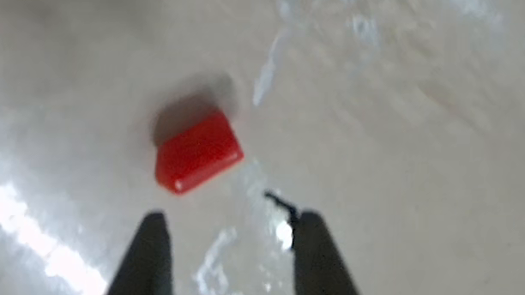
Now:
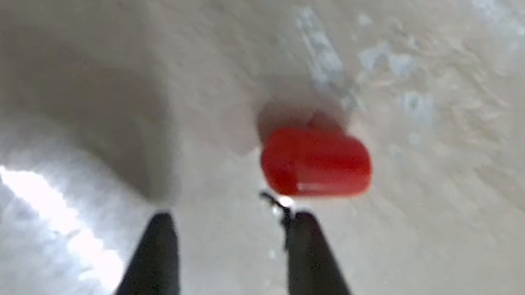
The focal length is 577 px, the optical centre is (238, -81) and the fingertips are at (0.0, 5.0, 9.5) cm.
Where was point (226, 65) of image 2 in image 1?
out of view
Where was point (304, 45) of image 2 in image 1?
out of view
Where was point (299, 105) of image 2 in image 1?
[267, 29]
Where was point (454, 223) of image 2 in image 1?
[406, 133]
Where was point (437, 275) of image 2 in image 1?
[397, 181]
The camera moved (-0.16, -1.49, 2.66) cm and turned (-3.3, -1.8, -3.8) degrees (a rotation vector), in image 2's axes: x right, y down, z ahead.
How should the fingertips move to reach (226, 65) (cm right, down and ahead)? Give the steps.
Same point in image 1: out of view, so can't triangulate
Estimated depth ≈ 9.5 cm
Right of the camera = (x − centre x) × depth ÷ focal length = (226 − 238) × 9.5 ÷ 577 = -0.2 cm
Down from the camera = (y − centre y) × depth ÷ focal length = (65 − (-81)) × 9.5 ÷ 577 = 2.4 cm
From the fingertips = (right, down, depth) − fingertips = (-0.2, 2.4, 9.5) − (0.0, 5.0, 9.5) = (-0.2, -2.6, 0.0) cm
Would the fingertips close on that exact spot? no
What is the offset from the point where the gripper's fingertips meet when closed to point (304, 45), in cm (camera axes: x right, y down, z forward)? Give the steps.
Same point in image 1: out of view, so can't triangulate
Estimated depth ≈ 9.8 cm
Right of the camera ≈ 1.1 cm
Down from the camera ≈ 2.0 cm
From the fingertips = (right, down, depth) − fingertips = (1.1, 2.0, 9.8) − (0.0, 5.0, 9.5) = (1.1, -3.0, 0.3) cm
Would the fingertips close on that exact spot? no
